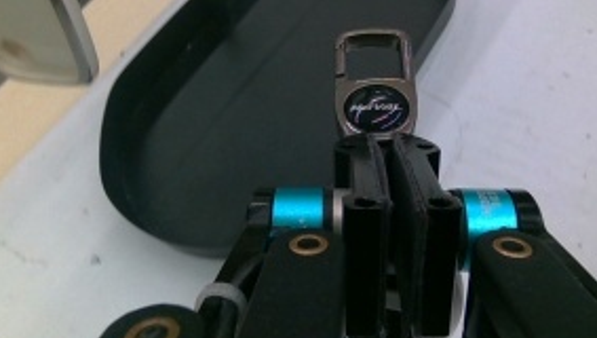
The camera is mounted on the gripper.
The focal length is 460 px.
(1) Point (60, 258): more than 20 inches from the lens or not?
[1] Yes
[2] No
Solution: 2
(2) Is it the case that point (290, 277) lies farther from the camera than point (58, 265)?
[1] No
[2] Yes
Solution: 1
(3) Which object lies further away from the lens, the key fob located at (374, 98) or the black oval tray located at (207, 108)?
[1] the black oval tray
[2] the key fob
Solution: 1
